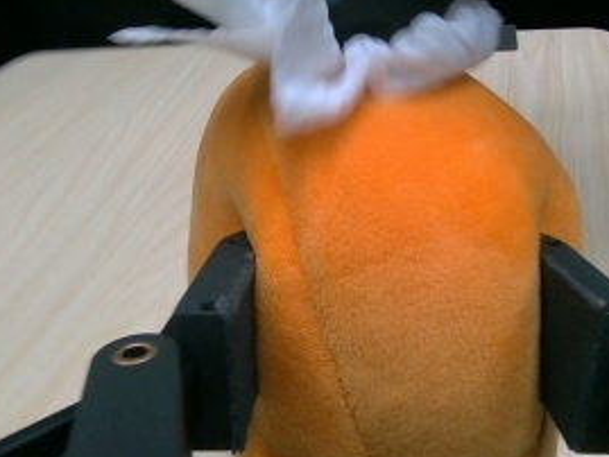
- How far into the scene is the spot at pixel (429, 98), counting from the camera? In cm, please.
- It's 8.6 centimetres away.
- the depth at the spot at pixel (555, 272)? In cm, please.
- Around 8.0 centimetres.
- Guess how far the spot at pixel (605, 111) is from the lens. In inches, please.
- Estimated at 11.3 inches.
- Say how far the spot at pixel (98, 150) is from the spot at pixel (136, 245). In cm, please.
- I'd say 12.7 centimetres.
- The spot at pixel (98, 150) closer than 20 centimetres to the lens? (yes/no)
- No
